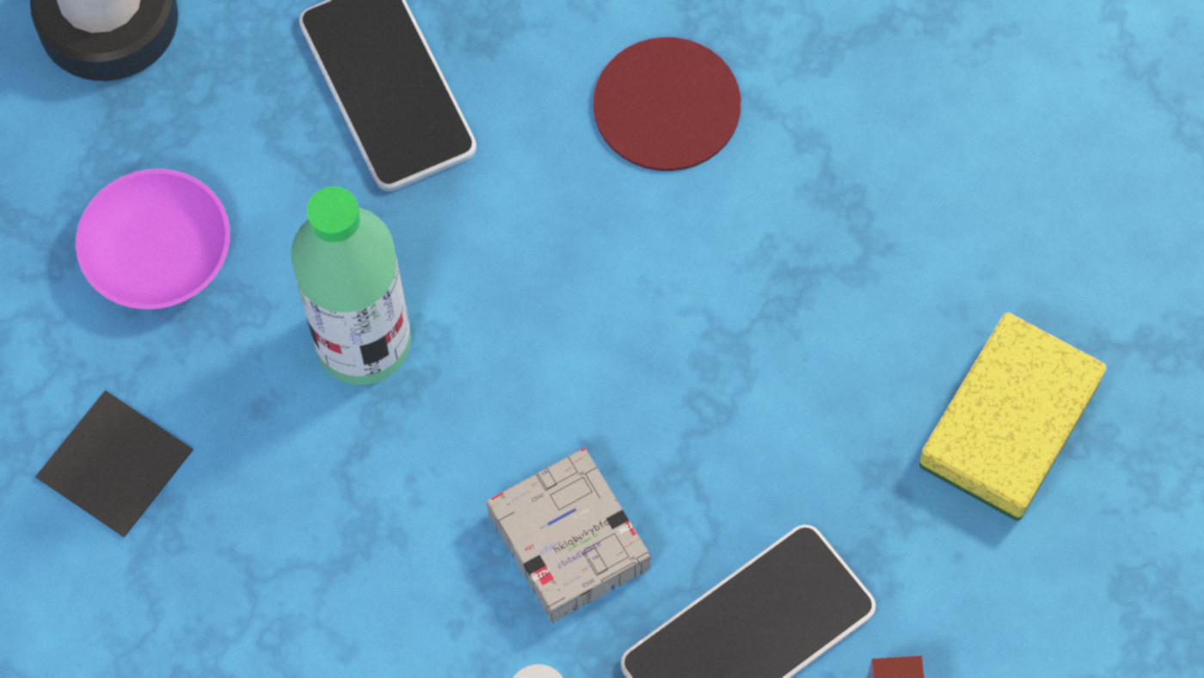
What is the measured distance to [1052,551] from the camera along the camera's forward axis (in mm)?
1782

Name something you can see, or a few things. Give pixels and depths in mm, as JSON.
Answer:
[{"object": "phone", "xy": [760, 617], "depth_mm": 1759}, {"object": "sponge", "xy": [1011, 416], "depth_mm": 1787}]

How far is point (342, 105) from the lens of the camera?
190.0 centimetres

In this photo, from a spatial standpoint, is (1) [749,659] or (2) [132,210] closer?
(1) [749,659]

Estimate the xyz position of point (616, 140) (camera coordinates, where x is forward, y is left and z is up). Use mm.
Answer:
(1892, -9, 131)

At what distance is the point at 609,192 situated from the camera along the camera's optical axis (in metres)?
1.882

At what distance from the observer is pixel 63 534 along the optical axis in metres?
1.795

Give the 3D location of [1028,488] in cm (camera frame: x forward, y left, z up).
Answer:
(176.9, -26.4, -9.2)

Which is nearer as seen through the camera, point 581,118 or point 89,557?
point 89,557

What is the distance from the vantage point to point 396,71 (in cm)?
190.9

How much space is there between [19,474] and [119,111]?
262mm

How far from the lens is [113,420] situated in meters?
1.821

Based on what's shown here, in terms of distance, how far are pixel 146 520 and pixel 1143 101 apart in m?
0.710

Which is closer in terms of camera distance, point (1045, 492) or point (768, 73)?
point (1045, 492)

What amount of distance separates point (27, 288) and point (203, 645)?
0.273m

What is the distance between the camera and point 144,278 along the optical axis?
6.095ft

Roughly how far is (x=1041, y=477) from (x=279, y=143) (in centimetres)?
54.7

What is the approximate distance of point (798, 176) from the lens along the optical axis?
1.884 m
